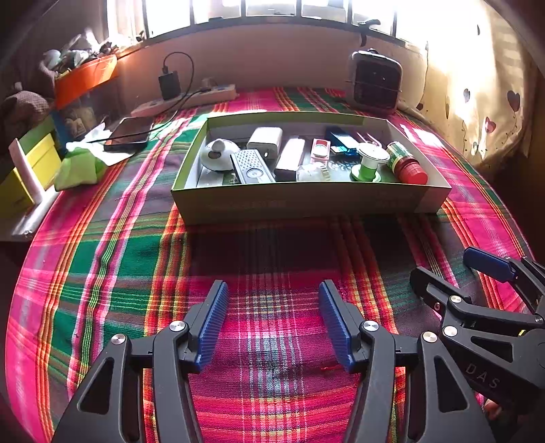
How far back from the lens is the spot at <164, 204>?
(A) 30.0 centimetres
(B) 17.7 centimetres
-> B
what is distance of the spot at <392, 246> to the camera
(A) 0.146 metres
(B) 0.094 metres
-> A
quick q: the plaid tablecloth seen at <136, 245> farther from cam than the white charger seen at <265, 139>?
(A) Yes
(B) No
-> B
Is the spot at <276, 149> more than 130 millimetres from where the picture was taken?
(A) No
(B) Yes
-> B
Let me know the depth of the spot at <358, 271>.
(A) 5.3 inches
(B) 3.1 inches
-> A
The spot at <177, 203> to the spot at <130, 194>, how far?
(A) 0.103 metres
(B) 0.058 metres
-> A
